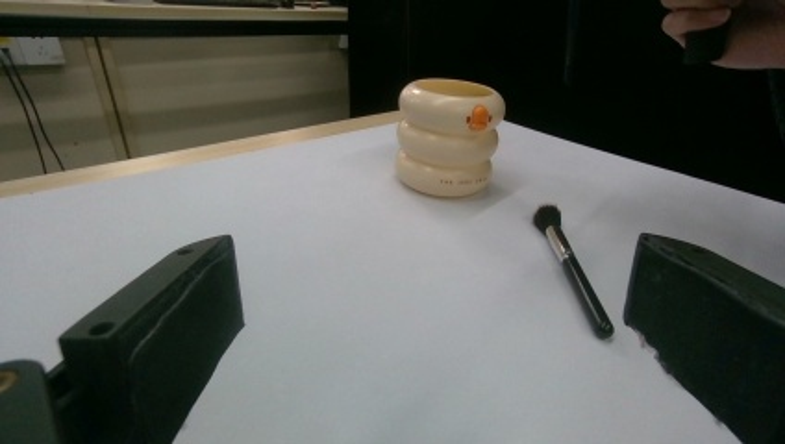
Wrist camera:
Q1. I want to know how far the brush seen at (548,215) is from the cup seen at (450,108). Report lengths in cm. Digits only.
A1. 12.7

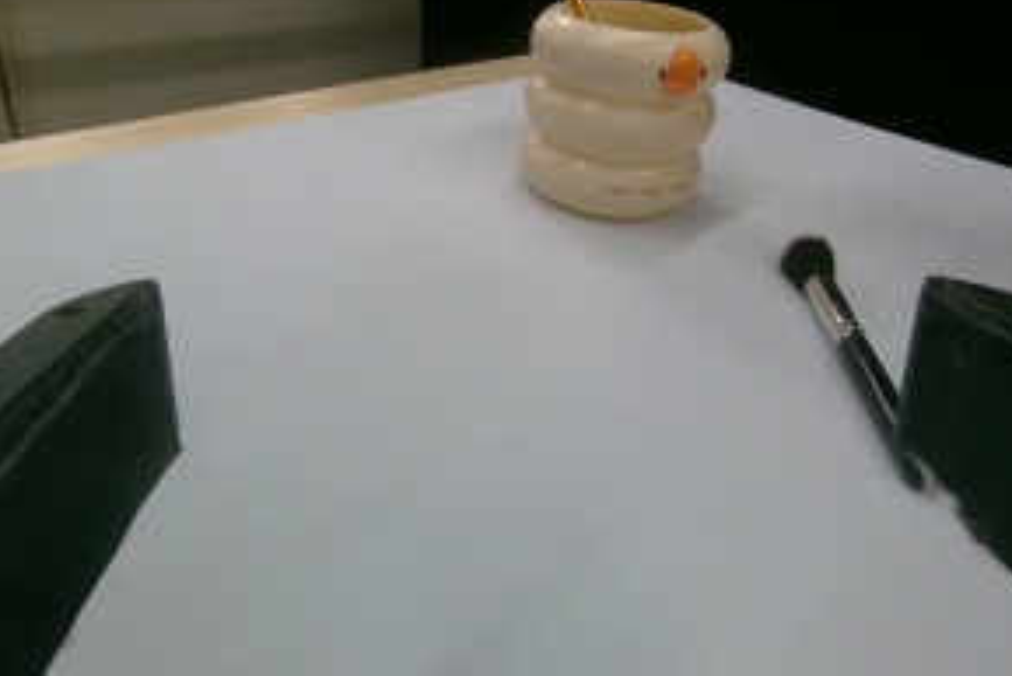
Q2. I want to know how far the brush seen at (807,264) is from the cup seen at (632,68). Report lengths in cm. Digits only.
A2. 12.2

